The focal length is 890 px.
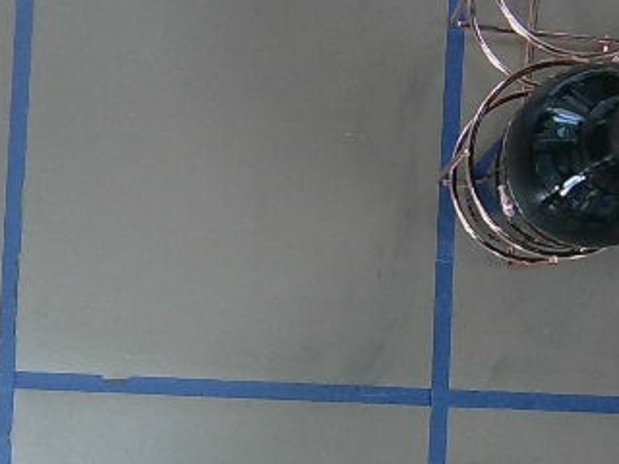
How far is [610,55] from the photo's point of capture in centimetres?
48.6

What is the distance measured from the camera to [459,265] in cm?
50.0

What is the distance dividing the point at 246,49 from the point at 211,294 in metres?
0.139

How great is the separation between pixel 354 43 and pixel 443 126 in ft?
0.225

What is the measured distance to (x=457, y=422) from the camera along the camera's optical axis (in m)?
0.493

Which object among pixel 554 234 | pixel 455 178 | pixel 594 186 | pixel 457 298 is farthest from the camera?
pixel 457 298

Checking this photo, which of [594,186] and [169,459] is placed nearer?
[594,186]

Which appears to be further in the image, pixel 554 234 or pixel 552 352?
pixel 552 352

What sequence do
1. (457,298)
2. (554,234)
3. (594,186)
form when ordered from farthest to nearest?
(457,298), (554,234), (594,186)

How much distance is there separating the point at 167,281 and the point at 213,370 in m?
0.056

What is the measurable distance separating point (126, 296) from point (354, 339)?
13.1 cm

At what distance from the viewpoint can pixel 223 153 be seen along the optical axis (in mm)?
511

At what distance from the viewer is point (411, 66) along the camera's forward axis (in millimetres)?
511

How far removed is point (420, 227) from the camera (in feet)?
1.650

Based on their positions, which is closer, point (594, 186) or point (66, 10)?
point (594, 186)

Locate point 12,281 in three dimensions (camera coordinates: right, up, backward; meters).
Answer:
(-0.167, -0.028, -0.511)

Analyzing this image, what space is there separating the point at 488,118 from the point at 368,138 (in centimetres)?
6.9

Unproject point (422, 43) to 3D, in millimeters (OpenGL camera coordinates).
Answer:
(64, 106, -511)

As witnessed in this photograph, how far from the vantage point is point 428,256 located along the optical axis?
50.1cm

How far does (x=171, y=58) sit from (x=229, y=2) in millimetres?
45

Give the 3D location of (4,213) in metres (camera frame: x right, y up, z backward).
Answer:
(-0.171, 0.010, -0.515)

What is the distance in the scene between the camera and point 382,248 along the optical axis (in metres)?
0.503

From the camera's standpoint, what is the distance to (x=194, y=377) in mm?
502
